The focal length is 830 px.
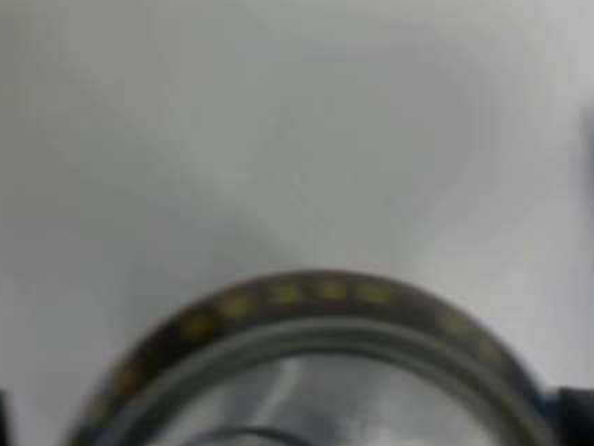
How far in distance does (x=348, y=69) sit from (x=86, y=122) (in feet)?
0.20

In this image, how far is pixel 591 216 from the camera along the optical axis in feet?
0.65

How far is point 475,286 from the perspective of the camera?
195mm

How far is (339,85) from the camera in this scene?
19.7cm

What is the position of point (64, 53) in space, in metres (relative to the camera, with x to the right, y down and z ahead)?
(-0.054, -0.039, 0.194)

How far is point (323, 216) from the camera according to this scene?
0.636 ft

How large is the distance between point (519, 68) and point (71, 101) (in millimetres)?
105

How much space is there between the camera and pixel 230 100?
0.640ft

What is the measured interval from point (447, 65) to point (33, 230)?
0.10m

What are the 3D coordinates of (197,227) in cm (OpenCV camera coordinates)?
(-2.3, 0.1, 19.2)

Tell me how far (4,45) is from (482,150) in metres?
0.11

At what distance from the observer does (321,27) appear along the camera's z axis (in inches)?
7.80

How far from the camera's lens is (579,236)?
0.649ft

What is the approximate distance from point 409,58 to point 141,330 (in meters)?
0.09

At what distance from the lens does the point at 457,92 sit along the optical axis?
199mm

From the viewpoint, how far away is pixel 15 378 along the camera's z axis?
0.612 feet

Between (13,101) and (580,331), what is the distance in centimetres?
14.1

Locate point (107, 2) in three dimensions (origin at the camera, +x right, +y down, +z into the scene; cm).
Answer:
(-4.4, -5.2, 19.5)
